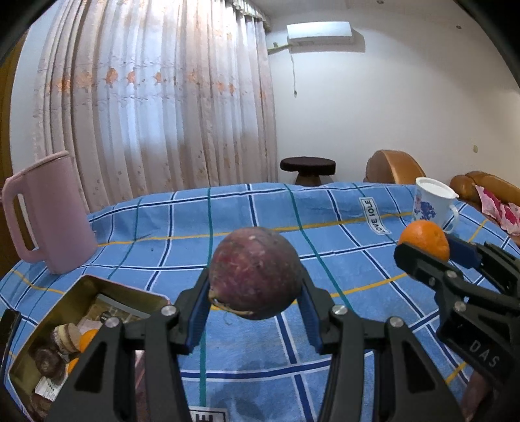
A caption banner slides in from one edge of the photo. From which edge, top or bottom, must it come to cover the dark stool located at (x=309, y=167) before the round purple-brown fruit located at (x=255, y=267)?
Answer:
top
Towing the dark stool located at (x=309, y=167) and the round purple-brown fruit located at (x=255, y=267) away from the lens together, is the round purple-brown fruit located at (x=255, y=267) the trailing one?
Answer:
yes
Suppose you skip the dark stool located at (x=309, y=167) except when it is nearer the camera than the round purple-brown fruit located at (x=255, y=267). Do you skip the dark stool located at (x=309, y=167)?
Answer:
yes
